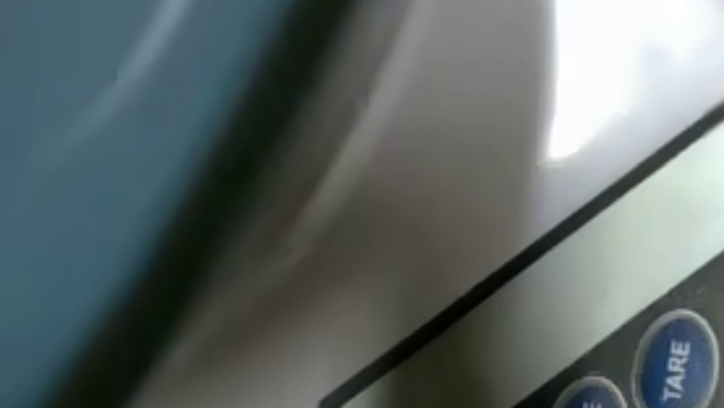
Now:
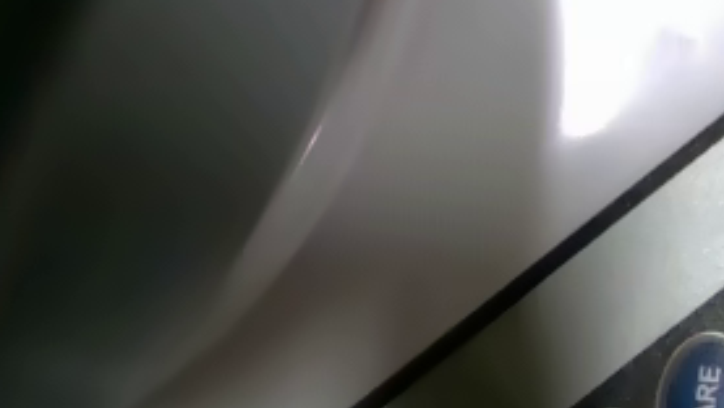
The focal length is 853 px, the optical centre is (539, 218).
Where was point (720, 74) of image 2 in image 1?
[697, 84]
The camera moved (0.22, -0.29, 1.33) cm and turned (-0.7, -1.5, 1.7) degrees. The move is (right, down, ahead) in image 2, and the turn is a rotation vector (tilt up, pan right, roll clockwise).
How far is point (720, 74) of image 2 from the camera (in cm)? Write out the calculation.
In image 1: (697, 84)
Lens distortion: small
Without the rotation = (697, 84) rotated by (0.7, 1.5, -1.7) degrees = (716, 68)
Disparity in y = 68 - 74 = -6 px, too small to triangulate
Depth ≈ 9.5 cm
